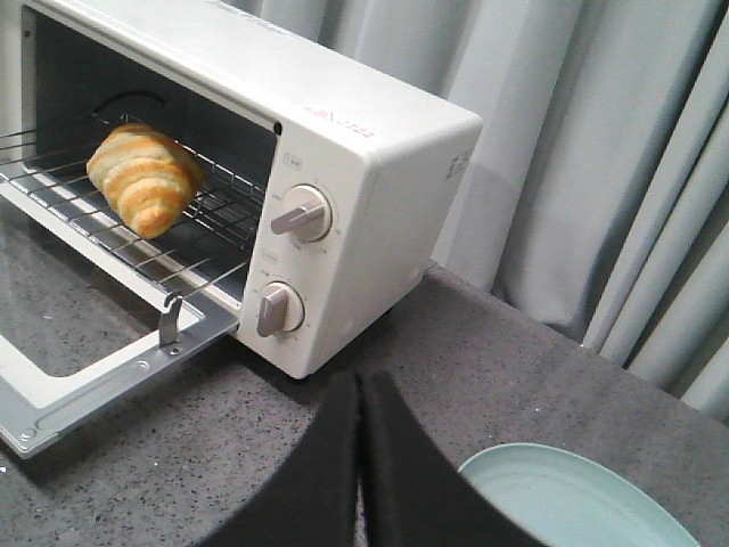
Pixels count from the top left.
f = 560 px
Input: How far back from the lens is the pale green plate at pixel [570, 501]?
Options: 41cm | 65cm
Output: 41cm
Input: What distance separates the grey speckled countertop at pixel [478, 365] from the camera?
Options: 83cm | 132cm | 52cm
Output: 52cm
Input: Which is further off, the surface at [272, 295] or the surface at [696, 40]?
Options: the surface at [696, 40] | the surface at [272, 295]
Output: the surface at [696, 40]
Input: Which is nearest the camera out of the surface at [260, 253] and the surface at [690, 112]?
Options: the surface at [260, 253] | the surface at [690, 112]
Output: the surface at [260, 253]
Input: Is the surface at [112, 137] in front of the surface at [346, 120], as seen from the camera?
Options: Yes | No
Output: No
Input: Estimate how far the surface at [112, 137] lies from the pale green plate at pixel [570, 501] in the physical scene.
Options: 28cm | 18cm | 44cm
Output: 44cm
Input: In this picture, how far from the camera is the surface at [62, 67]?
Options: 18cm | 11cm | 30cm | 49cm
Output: 49cm
